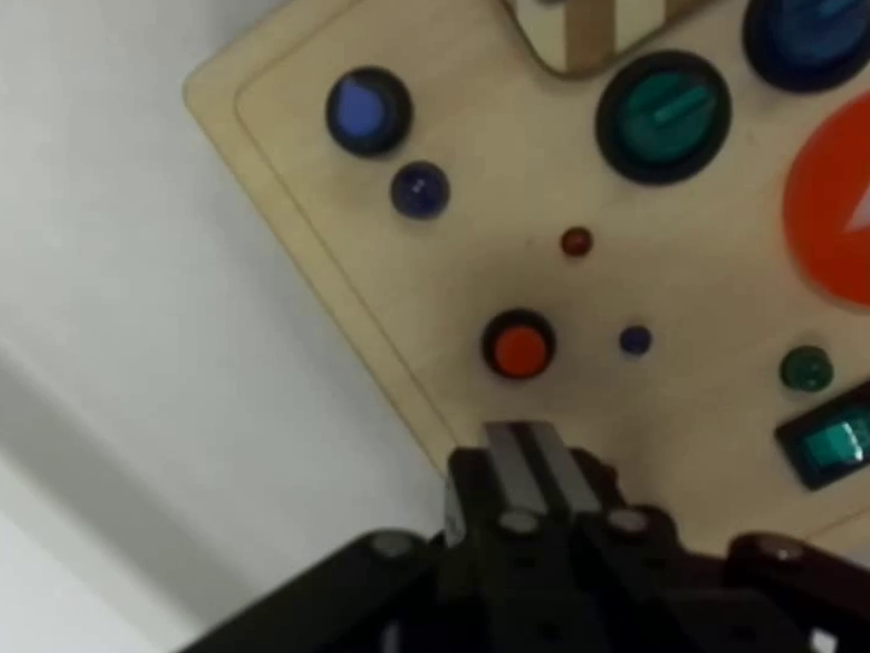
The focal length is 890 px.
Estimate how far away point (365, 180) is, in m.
0.164
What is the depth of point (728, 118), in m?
0.150
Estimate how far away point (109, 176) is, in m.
0.203
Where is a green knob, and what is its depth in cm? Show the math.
Position in the image: (665, 120)
Edge pixels: (635, 85), (698, 148)
Size in pixels = √((698 − 635)² + (148 − 85)²) = 89 px
Real size ≈ 1.5 cm
Distance from the camera = focal length × real size / size in pixels = 890 × 1.5 / 89 = 15.0 cm
